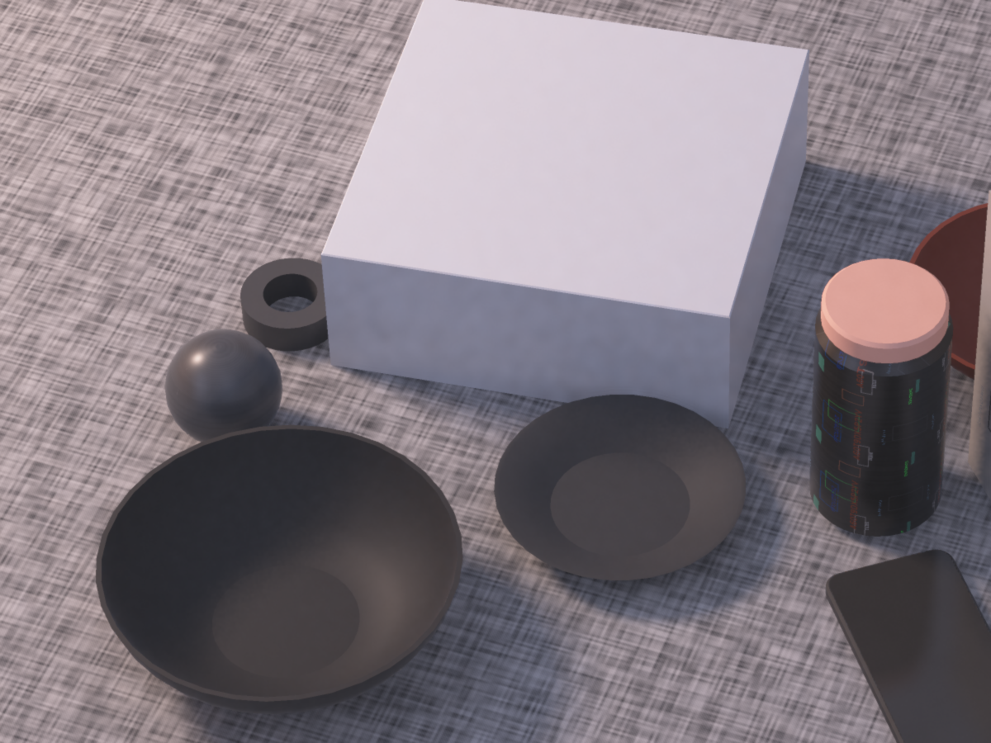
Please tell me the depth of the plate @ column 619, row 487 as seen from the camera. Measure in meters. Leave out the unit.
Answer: 2.23
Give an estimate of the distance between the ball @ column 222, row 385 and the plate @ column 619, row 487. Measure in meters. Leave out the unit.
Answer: 0.23
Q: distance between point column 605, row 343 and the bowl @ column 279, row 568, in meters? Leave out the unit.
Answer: 0.22
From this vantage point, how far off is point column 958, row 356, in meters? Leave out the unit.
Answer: 2.29
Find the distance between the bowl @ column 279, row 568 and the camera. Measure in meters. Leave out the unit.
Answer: 2.20
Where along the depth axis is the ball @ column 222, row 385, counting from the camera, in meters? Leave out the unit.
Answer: 2.22
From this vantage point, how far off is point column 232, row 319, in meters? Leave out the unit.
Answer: 2.34
